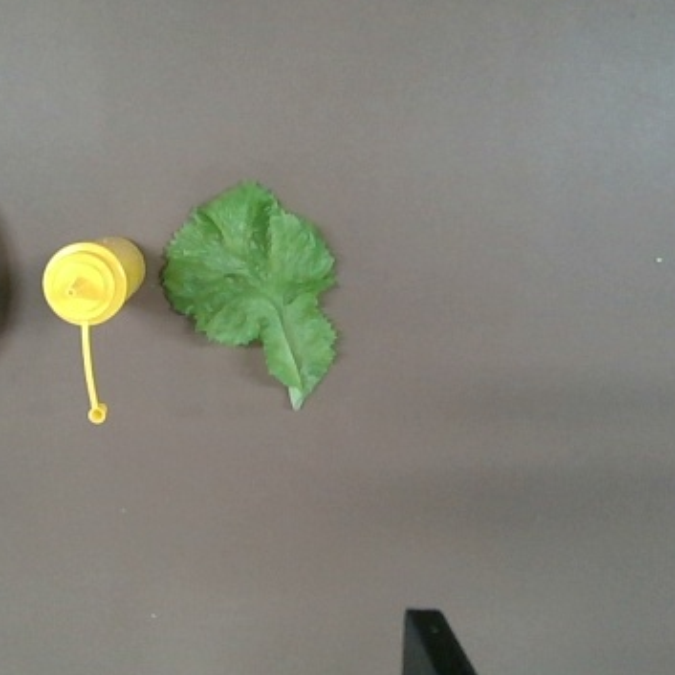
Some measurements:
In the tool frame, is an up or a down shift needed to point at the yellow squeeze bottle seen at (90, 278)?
up
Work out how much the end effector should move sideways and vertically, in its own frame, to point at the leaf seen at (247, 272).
right: 0.7 in; up: 3.0 in
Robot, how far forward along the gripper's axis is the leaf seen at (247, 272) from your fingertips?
approx. 15.5 in
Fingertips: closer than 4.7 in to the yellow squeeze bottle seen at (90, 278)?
no
